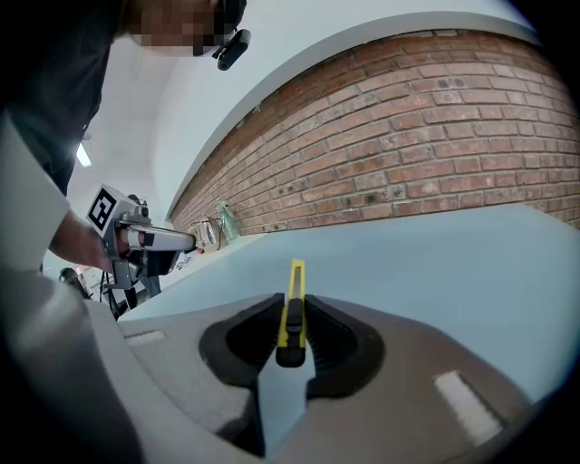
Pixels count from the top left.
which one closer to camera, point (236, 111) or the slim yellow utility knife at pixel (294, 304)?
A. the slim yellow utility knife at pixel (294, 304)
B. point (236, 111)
A.
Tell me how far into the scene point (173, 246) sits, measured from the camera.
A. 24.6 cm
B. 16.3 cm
B.
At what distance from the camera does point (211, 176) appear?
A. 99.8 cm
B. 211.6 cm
A.
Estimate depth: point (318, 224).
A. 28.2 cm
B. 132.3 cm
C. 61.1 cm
C.
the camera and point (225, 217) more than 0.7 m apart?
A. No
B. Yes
B.
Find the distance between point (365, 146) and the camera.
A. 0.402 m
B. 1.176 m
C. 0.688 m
A.
